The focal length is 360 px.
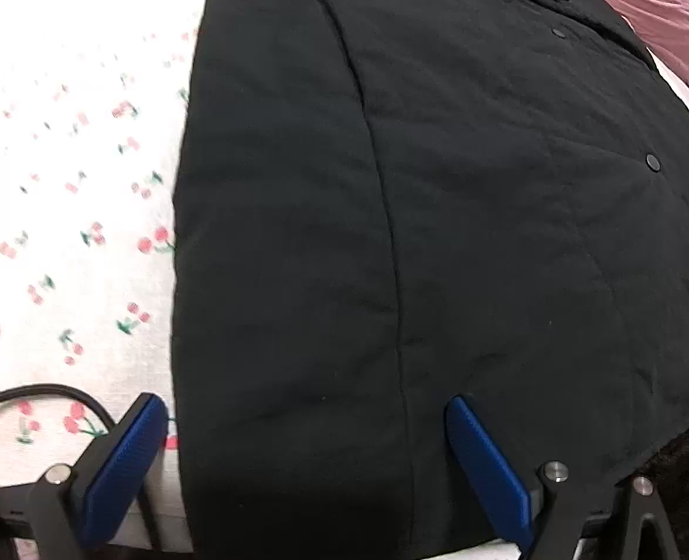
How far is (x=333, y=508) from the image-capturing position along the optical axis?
0.103m

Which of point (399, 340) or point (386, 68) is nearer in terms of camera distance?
point (399, 340)

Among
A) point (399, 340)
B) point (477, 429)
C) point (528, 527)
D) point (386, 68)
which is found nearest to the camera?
point (528, 527)

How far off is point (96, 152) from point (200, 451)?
0.512ft

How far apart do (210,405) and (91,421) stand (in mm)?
58

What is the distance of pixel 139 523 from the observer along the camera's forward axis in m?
0.093

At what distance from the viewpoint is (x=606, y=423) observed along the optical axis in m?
0.134

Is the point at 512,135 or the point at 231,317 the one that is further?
the point at 512,135

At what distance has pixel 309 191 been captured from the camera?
0.139 meters

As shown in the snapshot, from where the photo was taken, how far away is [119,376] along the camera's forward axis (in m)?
0.117

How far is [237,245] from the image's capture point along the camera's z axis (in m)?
0.129

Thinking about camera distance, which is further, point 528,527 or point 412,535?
point 412,535

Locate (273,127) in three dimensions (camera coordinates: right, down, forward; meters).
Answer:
(-0.030, -0.068, 0.147)

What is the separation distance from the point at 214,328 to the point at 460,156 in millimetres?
132

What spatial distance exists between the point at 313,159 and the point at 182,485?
0.135m

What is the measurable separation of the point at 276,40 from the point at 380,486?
22.4cm

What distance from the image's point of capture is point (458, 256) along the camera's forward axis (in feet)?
0.479

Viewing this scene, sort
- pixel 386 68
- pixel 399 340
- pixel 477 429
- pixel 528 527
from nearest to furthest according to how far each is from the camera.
pixel 528 527, pixel 477 429, pixel 399 340, pixel 386 68

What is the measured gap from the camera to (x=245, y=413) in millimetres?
108

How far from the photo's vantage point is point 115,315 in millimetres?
124

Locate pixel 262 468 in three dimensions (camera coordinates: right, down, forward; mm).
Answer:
(-26, 61, 103)

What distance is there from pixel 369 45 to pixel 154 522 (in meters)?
0.251

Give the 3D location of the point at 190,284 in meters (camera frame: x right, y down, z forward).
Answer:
(-0.056, 0.001, 0.123)
